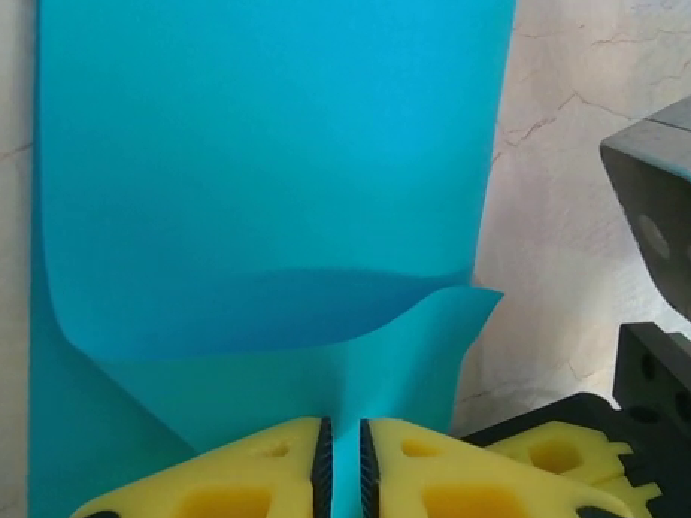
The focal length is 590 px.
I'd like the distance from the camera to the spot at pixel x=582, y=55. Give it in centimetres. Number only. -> 15.8
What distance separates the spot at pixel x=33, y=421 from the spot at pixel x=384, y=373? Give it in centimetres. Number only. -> 6.3
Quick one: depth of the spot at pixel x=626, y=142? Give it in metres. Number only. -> 0.109
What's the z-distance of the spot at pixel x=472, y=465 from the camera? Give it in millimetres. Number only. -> 74
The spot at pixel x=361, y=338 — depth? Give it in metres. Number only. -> 0.110
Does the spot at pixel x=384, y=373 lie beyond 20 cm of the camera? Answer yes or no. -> no
